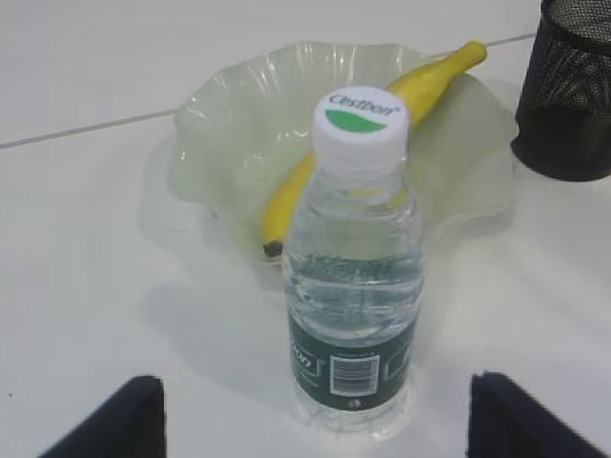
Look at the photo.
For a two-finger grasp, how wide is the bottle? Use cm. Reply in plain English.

From the image, the width of the bottle is estimated at 5.5 cm.

